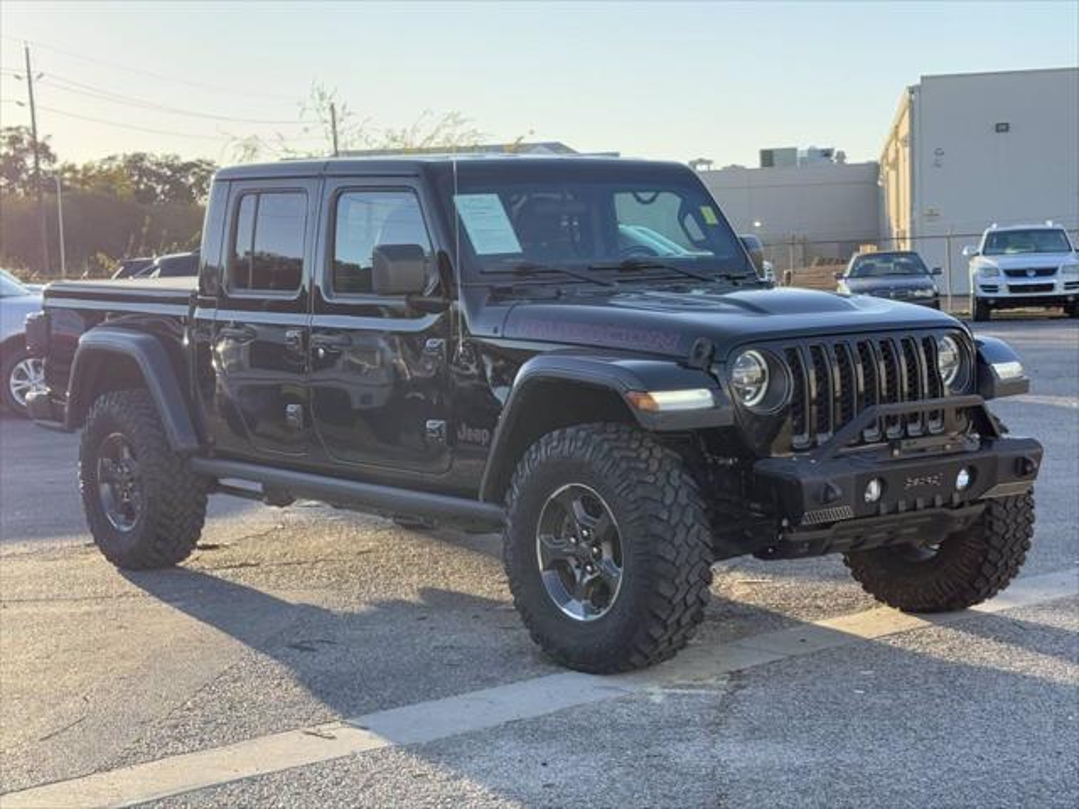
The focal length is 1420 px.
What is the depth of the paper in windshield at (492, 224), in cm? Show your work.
Edges: (454, 197), (521, 252)
Actual span ~ 37.8 cm
Span in the image = sqrt((521 - 454)**2 + (252 - 197)**2) = 87 px
Distance from the camera = focal length * actual span / span in the image = 1420 * 37.8 / 87 = 617.0 cm
